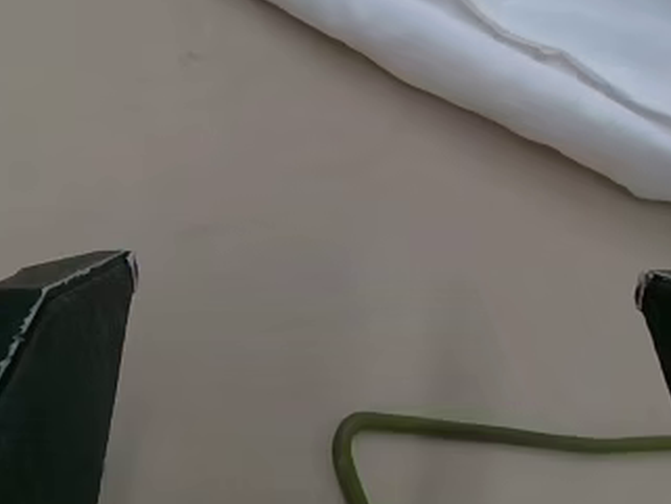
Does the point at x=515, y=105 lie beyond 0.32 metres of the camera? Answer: no
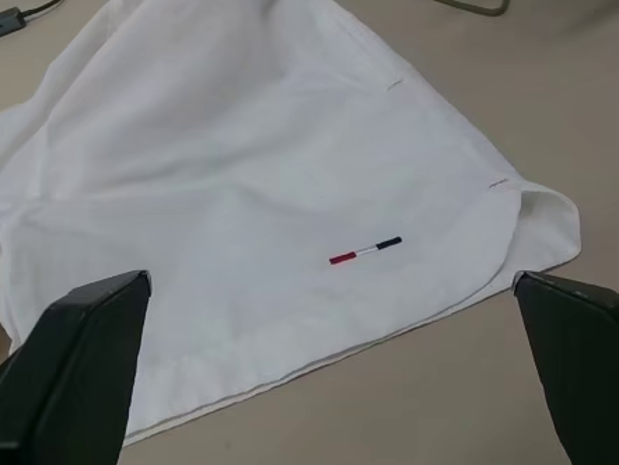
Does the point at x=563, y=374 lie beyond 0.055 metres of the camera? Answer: yes
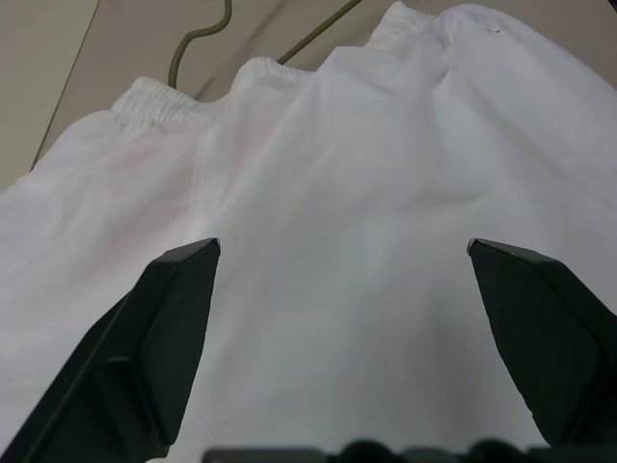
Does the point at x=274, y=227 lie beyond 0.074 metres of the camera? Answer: yes
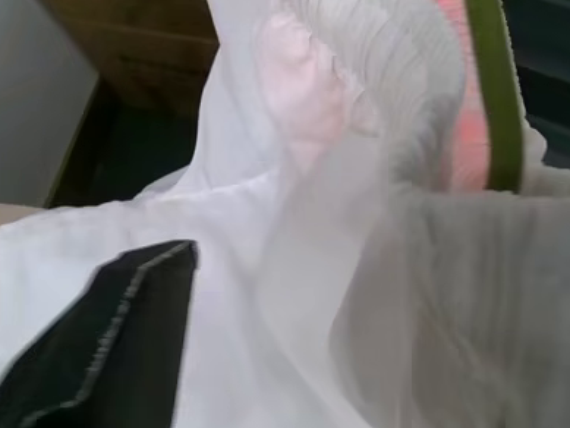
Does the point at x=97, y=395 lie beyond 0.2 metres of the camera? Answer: no
